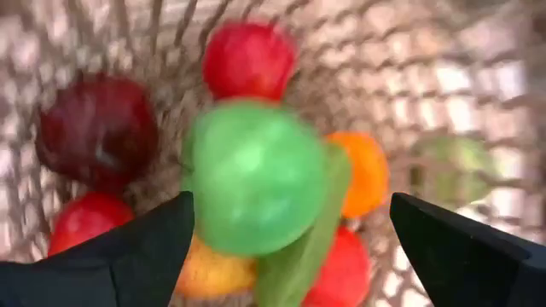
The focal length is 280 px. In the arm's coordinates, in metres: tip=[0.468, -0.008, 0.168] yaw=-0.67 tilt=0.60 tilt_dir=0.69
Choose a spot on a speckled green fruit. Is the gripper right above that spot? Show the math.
Speckled green fruit: pixel (254, 153)
Going straight down, the gripper lands at: (285, 204)
Gap right in the picture: about -0.016 m
Gap up in the picture: about 0.023 m
Picture right, in the arm's axes = (cos(yaw), sin(yaw)) = (cos(-0.67), sin(-0.67)) = (0.784, -0.621)
Picture up, in the arm's axes = (-sin(yaw), cos(yaw)) = (0.621, 0.784)
Move = gap right * picture right + gap up * picture up = -0.016 * (0.784, -0.621) + 0.023 * (0.621, 0.784) = (0.002, 0.028) m
Target = tip + move = (0.468, -0.008) + (0.002, 0.028) = (0.470, 0.020) m
Length of the move = sqrt(0.002^2 + 0.028^2) = 0.028 m
Lined up (within 0.02 m)? 0.028 >= 0.02, so no
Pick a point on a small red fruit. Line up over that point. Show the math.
Small red fruit: pixel (97, 212)
Going straight down, the gripper lands at: (285, 204)
Gap right in the picture: about -0.120 m
Gap up in the picture: about -0.005 m
Picture right, in the arm's axes = (cos(yaw), sin(yaw)) = (cos(-0.67), sin(-0.67)) = (0.784, -0.621)
Picture up, in the arm's axes = (-sin(yaw), cos(yaw)) = (0.621, 0.784)
Move = gap right * picture right + gap up * picture up = -0.120 * (0.784, -0.621) + (-0.005) * (0.621, 0.784) = (-0.097, 0.071) m
Target = tip + move = (0.468, -0.008) + (-0.097, 0.071) = (0.371, 0.063) m
Length of the move = sqrt((-0.097)^2 + 0.071^2) = 0.120 m
Lined up before the move (within 0.02 m)? 0.120 >= 0.02, so no
